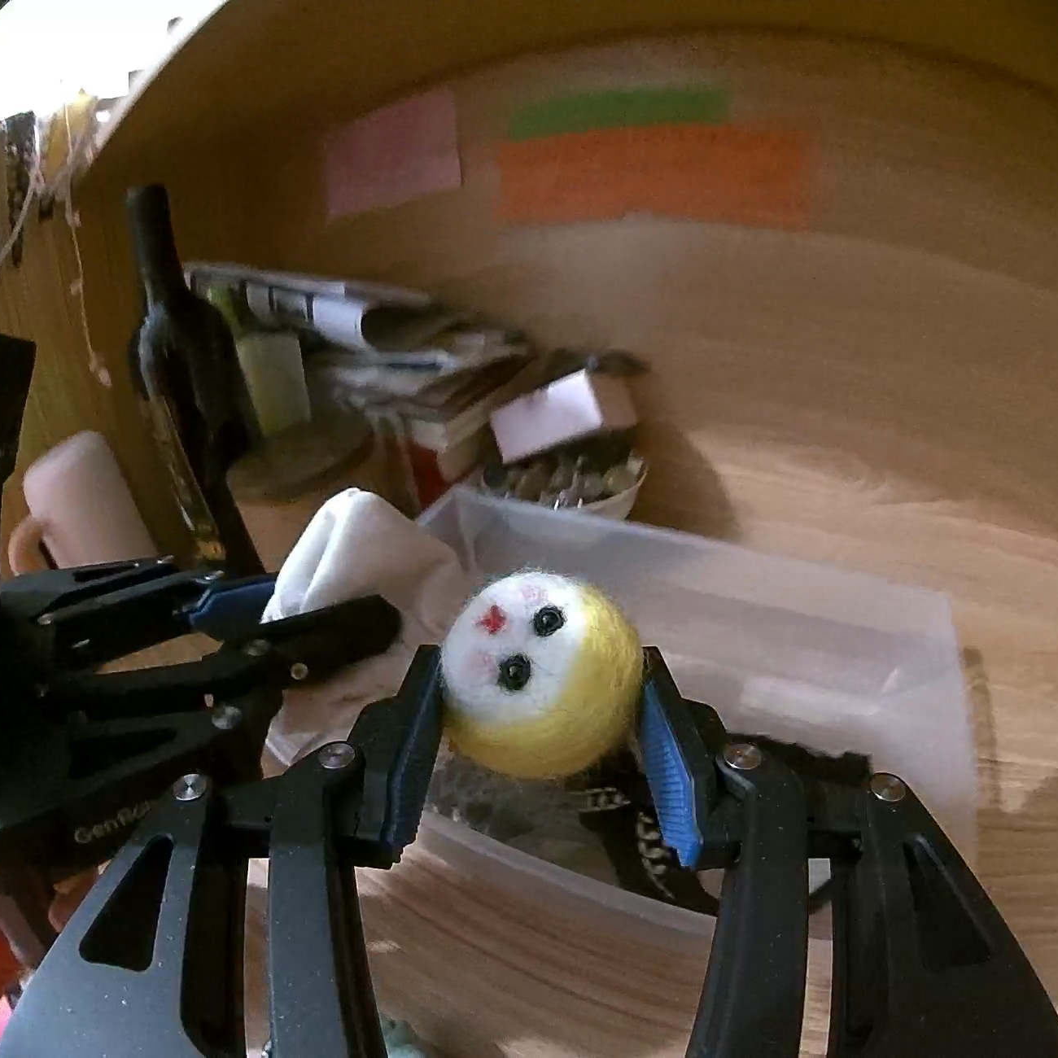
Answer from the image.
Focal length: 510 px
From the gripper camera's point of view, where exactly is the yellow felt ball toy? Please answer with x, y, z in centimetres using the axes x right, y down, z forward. (0.1, 2.5, 10.4)
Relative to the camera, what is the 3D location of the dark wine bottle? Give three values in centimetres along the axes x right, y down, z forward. (-19.5, -9.3, 22.4)
